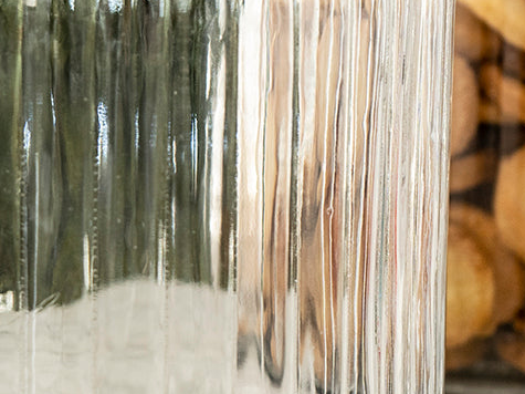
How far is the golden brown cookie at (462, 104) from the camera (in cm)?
63.2
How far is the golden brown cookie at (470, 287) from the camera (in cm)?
63.4
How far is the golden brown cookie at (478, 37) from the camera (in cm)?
63.2
